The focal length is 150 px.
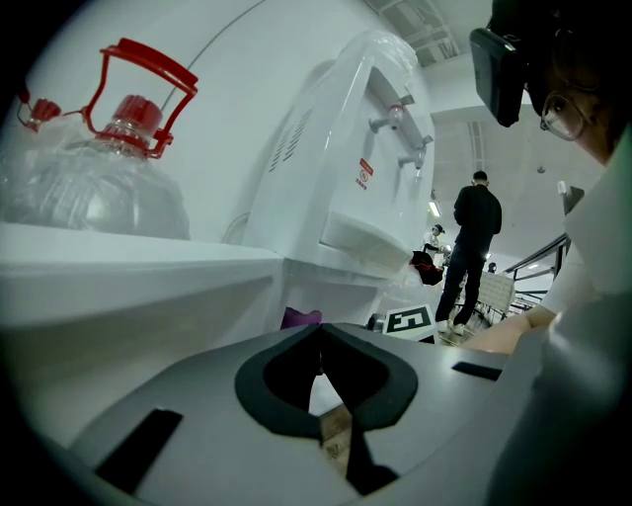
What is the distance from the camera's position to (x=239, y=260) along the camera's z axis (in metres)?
0.077

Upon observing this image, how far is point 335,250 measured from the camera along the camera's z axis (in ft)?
0.493

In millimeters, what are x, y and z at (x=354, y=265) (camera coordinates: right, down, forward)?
(44, 15, 170)

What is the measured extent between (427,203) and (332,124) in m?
1.254

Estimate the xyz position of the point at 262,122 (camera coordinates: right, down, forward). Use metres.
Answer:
(-0.137, -0.330, 0.291)

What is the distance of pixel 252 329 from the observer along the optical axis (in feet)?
0.399

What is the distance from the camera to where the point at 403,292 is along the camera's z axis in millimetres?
490

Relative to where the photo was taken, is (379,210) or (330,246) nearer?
(330,246)

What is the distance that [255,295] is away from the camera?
114 millimetres

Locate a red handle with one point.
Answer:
(157, 61)

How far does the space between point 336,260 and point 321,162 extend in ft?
0.323

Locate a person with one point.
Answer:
(473,242)

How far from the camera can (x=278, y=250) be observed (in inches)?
5.61

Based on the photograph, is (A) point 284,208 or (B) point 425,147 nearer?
(A) point 284,208

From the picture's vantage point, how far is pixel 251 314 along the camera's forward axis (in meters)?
0.116

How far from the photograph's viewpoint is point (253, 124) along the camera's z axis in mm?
281

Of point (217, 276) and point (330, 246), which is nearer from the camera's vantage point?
point (217, 276)

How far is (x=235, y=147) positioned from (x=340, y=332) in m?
0.402

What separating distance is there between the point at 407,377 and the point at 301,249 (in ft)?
0.380

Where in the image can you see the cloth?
(301, 317)
